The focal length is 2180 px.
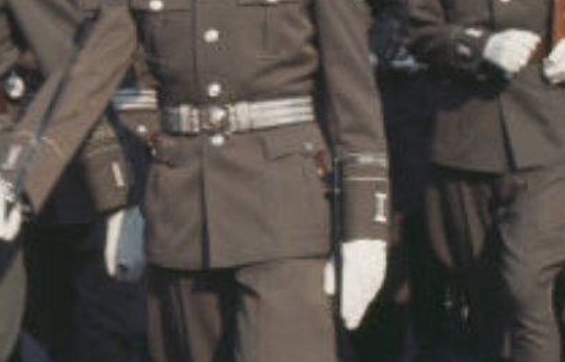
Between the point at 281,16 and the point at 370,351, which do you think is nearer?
the point at 281,16

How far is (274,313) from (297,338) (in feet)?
0.26

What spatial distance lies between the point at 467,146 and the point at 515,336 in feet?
1.99

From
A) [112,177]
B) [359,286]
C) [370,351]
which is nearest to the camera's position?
[359,286]

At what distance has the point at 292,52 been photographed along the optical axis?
16.8ft

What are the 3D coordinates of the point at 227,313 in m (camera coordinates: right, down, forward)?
(-0.13, 0.31, 5.19)

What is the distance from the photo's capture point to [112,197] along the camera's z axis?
5.93m

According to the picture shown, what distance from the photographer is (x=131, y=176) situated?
5991 mm

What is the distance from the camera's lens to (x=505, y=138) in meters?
6.69

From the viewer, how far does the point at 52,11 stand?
17.9ft

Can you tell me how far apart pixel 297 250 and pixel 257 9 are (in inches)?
22.5

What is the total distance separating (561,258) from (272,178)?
1.80 metres

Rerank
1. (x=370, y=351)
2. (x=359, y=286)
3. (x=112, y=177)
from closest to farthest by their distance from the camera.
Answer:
1. (x=359, y=286)
2. (x=112, y=177)
3. (x=370, y=351)

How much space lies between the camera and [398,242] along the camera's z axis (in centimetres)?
844

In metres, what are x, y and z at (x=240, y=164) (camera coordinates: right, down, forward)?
(-0.10, -0.04, 5.14)

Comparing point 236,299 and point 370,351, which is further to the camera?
point 370,351

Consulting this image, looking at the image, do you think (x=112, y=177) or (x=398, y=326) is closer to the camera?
(x=112, y=177)

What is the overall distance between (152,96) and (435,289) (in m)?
2.20

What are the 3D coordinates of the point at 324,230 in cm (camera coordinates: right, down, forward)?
(10, 12, 515)

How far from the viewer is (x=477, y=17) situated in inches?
271

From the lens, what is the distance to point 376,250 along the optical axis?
4.99 meters

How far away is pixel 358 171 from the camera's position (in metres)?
5.03

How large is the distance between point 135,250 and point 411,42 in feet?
6.53
